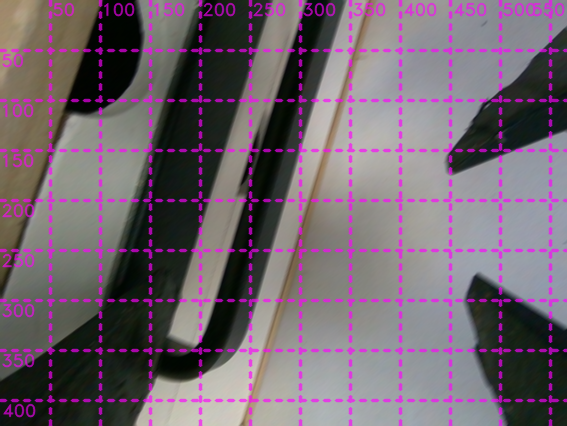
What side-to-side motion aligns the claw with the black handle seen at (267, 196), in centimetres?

left by 1.5cm

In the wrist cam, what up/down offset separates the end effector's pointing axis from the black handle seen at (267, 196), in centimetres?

up by 2.6cm

